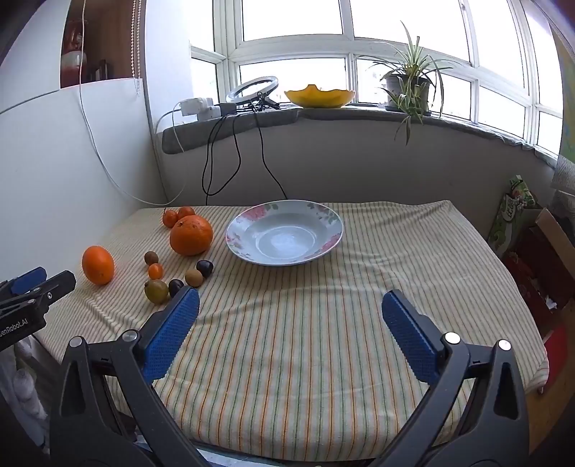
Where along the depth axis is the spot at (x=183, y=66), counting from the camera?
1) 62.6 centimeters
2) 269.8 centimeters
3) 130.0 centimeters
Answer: 1) 62.6 centimeters
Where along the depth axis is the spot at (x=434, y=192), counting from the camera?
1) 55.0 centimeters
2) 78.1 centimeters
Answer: 1) 55.0 centimeters
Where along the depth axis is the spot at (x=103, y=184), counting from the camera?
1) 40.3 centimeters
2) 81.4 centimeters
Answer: 1) 40.3 centimeters
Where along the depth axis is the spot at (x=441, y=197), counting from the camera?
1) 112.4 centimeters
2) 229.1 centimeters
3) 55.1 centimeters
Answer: 3) 55.1 centimeters
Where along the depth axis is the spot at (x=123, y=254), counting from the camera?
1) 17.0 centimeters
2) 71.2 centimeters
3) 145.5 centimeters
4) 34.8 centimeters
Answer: 4) 34.8 centimeters
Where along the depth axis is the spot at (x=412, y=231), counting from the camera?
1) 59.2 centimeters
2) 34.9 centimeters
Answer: 2) 34.9 centimeters
